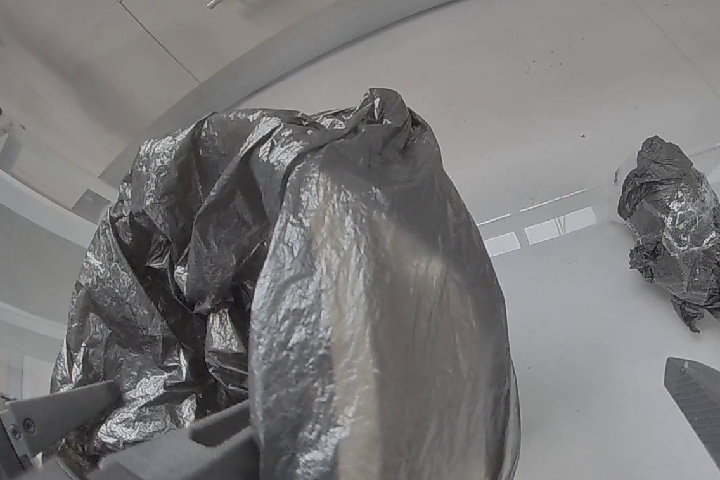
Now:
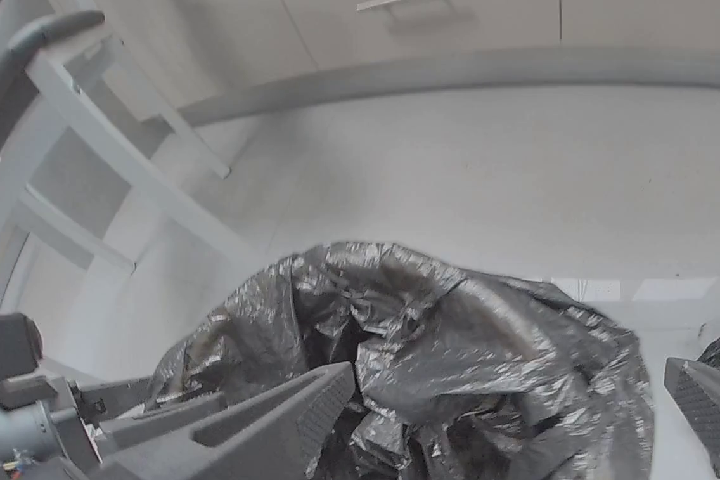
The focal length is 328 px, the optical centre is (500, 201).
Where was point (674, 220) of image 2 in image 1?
[567, 89]
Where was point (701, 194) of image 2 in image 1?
[591, 57]
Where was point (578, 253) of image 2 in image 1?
[476, 150]
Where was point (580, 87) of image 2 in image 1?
[451, 6]
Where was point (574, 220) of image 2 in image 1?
[465, 122]
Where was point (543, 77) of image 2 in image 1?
[412, 10]
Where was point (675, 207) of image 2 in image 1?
[566, 76]
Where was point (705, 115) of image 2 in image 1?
out of view
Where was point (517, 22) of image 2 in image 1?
out of view
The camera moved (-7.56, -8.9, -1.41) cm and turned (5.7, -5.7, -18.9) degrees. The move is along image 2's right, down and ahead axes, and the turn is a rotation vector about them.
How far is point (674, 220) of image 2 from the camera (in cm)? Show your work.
In image 1: (567, 89)
Lens distortion: too large to triangulate
Estimated depth ≈ 41.9 cm
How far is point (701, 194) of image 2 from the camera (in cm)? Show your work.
In image 1: (591, 57)
Lens distortion: too large to triangulate
Estimated depth ≈ 43.6 cm
